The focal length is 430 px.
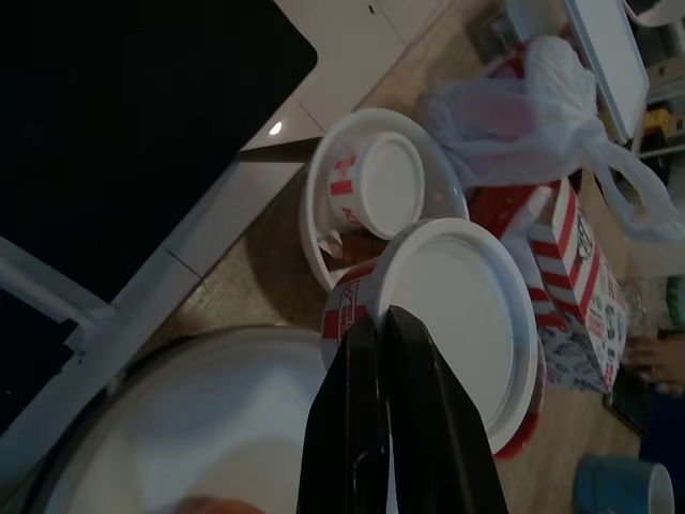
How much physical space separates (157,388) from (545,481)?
427 millimetres

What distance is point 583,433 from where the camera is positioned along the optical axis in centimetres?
51.2

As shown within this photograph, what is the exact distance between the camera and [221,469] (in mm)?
206

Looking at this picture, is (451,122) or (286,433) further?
(451,122)

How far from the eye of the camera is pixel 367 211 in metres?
0.249

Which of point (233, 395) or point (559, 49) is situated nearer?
point (233, 395)

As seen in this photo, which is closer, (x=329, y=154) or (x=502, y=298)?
(x=502, y=298)

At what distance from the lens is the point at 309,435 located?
2.74 inches

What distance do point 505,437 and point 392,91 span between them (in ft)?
0.925

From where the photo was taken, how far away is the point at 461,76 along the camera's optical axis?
404 millimetres

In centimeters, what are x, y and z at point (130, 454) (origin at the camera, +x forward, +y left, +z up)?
(18.0, 8.9, -8.5)

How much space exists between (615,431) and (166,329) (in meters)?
0.611

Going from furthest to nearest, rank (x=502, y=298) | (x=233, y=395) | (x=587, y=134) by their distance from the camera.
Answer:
(x=587, y=134)
(x=233, y=395)
(x=502, y=298)

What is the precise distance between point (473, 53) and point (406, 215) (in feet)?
0.830

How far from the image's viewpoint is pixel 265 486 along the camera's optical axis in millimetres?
221

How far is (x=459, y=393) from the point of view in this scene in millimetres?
77

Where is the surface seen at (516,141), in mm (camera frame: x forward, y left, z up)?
(295, -119, 76)

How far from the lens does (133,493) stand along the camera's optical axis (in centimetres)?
17.9

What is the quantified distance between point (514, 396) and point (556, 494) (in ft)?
1.350

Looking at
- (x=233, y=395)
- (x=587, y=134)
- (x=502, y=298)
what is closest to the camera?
(x=502, y=298)

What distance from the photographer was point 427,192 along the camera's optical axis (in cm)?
31.2

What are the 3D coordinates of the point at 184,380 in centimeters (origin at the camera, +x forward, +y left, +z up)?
(20.1, 7.4, -6.0)

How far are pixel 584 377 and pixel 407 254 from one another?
0.342 meters
